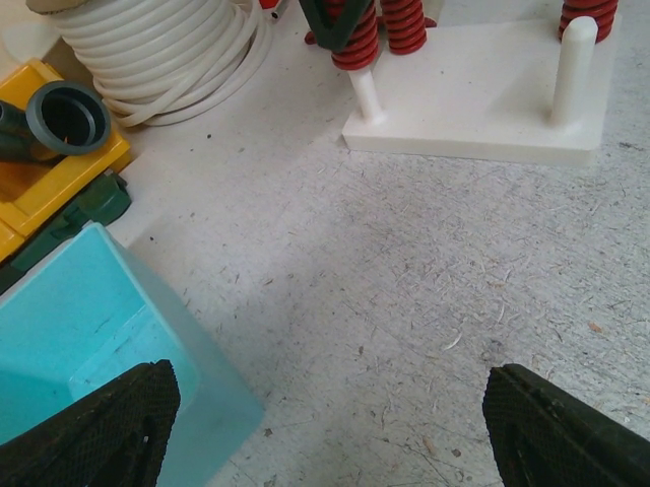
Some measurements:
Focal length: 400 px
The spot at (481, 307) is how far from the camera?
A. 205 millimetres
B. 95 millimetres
A
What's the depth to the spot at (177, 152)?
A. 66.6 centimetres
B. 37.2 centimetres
B
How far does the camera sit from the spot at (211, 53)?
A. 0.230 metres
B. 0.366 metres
B
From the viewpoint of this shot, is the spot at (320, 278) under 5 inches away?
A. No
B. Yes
A
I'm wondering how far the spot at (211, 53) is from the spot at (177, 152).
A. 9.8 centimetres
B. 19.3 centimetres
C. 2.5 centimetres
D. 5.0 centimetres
A
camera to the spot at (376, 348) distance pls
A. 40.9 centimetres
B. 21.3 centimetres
B
